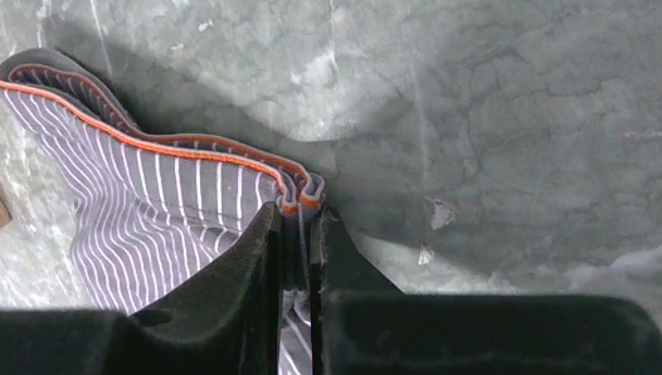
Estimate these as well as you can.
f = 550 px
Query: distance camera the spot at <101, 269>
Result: About 24.9 centimetres.
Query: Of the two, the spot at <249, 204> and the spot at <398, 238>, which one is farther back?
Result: The spot at <249, 204>.
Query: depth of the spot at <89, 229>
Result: About 24.1 centimetres.
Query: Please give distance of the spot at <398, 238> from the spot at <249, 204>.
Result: About 5.1 centimetres.
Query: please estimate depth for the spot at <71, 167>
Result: About 22.1 centimetres.
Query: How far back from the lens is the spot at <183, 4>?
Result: About 14.6 centimetres.
